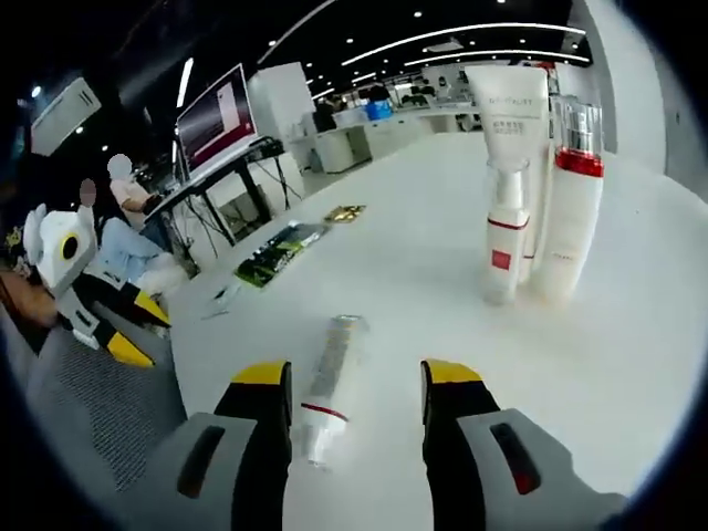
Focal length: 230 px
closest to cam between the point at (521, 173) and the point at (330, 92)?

the point at (521, 173)

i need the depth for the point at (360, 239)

32.9 cm

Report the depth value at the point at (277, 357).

20.1 cm

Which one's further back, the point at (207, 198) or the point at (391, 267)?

the point at (207, 198)

